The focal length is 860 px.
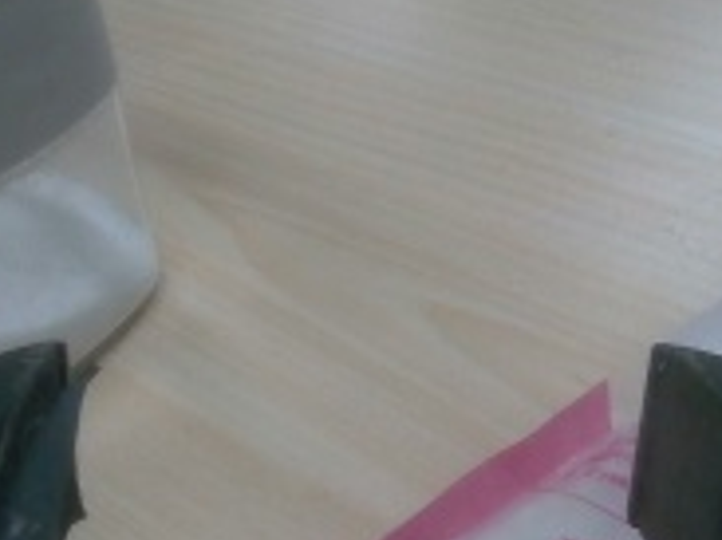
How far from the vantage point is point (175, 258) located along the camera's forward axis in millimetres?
256

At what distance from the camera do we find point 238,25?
1.202ft

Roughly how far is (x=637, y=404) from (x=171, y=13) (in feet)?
0.86

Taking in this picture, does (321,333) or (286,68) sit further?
(286,68)

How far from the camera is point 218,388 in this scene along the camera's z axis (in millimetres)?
219

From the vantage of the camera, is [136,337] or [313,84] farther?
[313,84]

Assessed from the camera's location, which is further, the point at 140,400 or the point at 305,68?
the point at 305,68

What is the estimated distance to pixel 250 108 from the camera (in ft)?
1.04

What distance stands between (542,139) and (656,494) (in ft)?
0.72

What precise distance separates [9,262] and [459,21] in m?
0.23

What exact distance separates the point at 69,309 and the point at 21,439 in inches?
5.50

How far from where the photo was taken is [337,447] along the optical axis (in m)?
0.20

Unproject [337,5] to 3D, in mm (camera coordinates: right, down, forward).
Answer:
(-11, -112, 376)

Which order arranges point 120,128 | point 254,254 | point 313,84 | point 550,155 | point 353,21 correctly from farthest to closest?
point 353,21 > point 313,84 > point 550,155 > point 254,254 > point 120,128

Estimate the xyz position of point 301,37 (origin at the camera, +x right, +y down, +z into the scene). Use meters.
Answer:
(-0.025, -0.094, 0.357)

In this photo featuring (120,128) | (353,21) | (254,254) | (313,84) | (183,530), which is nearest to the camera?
(183,530)

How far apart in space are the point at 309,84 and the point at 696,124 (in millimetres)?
136

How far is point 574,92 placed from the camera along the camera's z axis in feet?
1.06

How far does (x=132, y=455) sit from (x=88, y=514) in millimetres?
18

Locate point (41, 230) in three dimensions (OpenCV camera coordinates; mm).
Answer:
(-75, -9, 195)

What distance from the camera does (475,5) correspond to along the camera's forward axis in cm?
37.5

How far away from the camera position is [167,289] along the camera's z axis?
246 millimetres

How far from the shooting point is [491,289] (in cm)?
24.6
